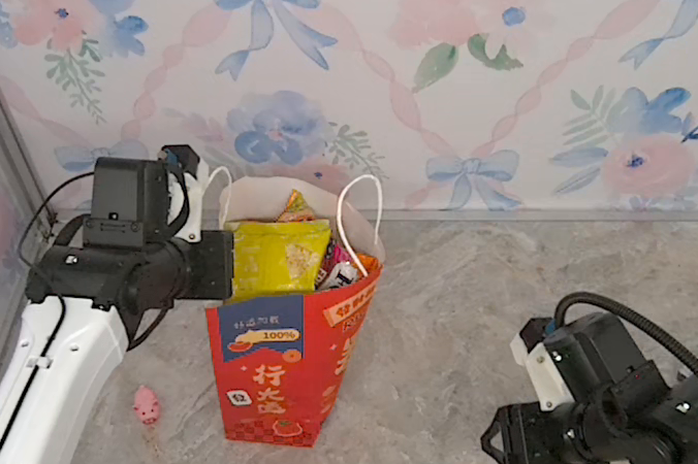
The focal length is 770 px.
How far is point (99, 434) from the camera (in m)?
0.993
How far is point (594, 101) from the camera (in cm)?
111.6
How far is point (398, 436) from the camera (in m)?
0.984
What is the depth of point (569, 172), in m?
1.213
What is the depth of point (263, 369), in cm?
86.1
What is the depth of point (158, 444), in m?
0.978
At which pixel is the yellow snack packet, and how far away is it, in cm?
(271, 258), 86.5 cm
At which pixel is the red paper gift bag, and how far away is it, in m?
(285, 362), 0.858 m
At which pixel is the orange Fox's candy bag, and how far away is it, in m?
(337, 268), 0.875 m
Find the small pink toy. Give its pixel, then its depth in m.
(147, 404), 0.987 m
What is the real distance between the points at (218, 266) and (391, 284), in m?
0.450
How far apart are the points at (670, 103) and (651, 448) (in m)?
0.709
